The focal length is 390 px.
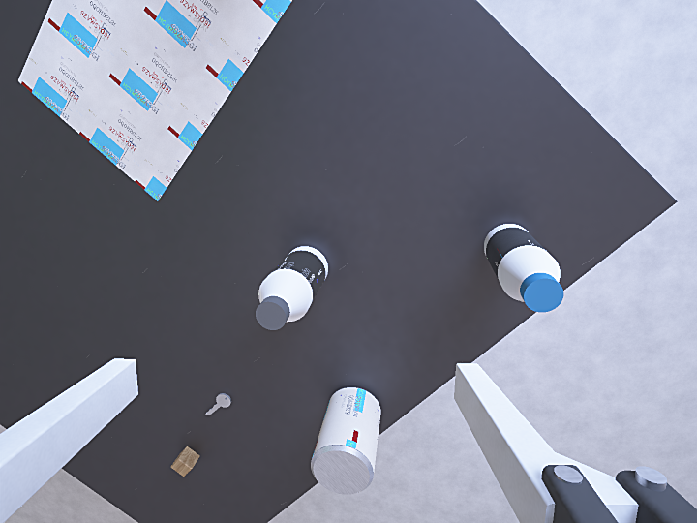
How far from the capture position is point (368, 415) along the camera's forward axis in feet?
1.621

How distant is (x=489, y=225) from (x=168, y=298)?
1.404 ft

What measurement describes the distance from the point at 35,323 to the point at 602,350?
1322mm

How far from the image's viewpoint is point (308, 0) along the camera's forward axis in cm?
38.6

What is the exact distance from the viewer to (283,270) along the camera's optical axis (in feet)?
1.314

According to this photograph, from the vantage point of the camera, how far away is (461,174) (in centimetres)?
41.9

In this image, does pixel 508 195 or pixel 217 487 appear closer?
pixel 508 195

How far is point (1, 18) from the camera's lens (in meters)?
0.442

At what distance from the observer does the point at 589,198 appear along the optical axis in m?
0.407

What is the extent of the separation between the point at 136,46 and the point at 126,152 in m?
0.120

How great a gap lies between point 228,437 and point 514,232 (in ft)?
1.687

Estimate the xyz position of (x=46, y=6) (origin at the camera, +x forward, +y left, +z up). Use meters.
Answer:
(0.429, 0.333, 0.282)

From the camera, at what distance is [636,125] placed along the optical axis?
911 millimetres

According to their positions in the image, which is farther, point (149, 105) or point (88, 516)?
point (88, 516)

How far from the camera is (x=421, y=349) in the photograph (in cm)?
50.0

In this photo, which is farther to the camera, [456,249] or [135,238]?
[135,238]

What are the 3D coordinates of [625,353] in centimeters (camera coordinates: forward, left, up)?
(110.4, -78.8, -26.0)

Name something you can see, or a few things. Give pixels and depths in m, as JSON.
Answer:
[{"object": "cube", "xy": [185, 461], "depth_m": 0.609}, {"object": "key", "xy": [221, 402], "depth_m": 0.582}, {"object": "can", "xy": [348, 442], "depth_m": 0.443}, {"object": "bottle", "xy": [290, 288], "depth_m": 0.384}]
